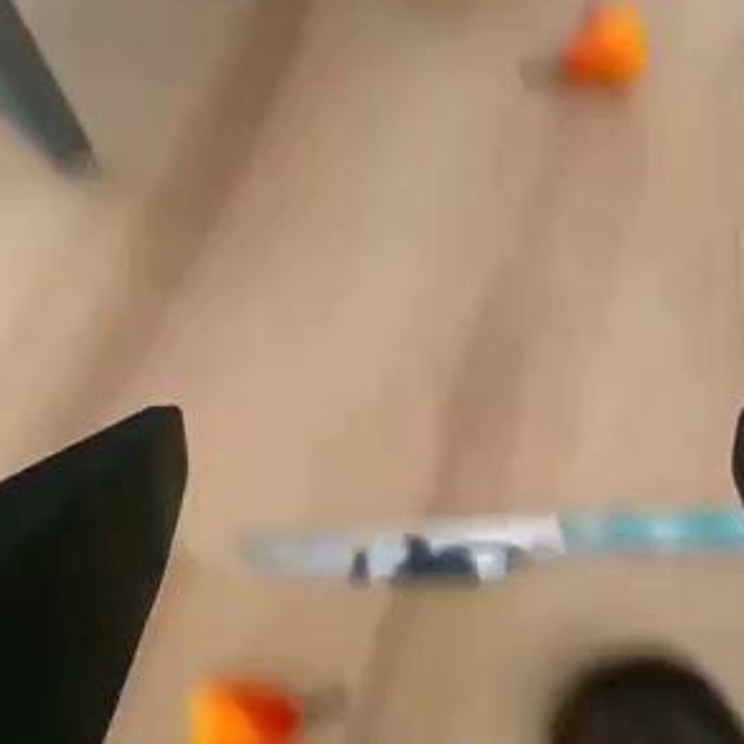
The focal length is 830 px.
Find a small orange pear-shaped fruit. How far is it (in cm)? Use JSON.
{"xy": [603, 62], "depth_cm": 34.0}
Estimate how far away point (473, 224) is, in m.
0.330
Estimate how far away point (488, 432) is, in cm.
29.9
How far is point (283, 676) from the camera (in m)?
0.269
